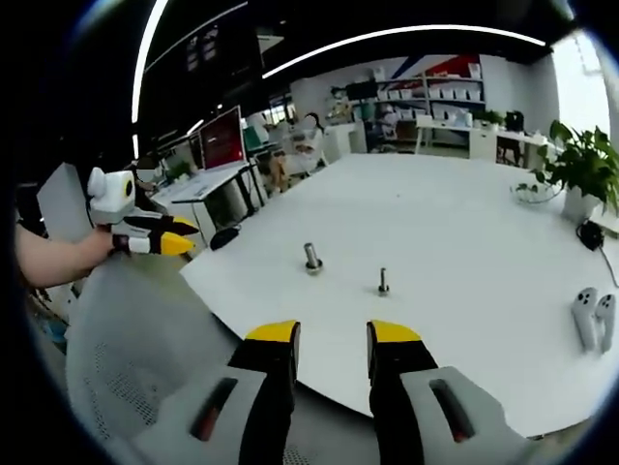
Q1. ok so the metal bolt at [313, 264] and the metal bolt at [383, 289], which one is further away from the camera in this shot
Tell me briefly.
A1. Probably the metal bolt at [313, 264].

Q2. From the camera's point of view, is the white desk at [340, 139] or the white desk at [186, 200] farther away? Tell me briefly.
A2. It's the white desk at [340, 139].

